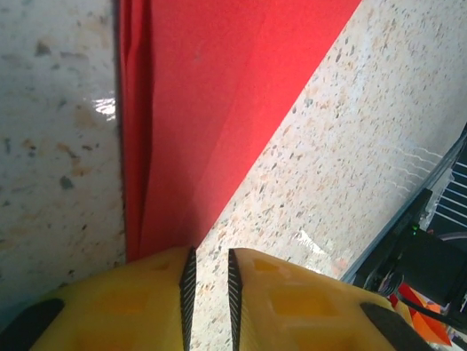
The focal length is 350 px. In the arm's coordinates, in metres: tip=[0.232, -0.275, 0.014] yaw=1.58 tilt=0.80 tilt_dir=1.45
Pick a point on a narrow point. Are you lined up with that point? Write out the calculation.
Narrow point: pixel (186, 231)
Going straight down, the gripper lands at: (194, 250)
Offset right in the picture ≈ -0.002 m
Offset up in the picture ≈ 0.009 m
Picture right, in the arm's axes = (cos(yaw), sin(yaw)) = (cos(1.58), sin(1.58)) = (-0.009, 1.000)
Picture up, in the arm's axes = (-sin(yaw), cos(yaw)) = (-1.000, -0.009)
Move = offset right × picture right + offset up × picture up = -0.002 × (-0.009, 1.000) + 0.009 × (-1.000, -0.009) = (-0.009, -0.002) m
Goal = tip + move = (0.232, -0.275) + (-0.009, -0.002) = (0.223, -0.277) m
Length of the move = √((-0.009)² + (-0.002)²) = 0.009 m
Lined up (within 0.02 m)? 0.009 < 0.02, so yes
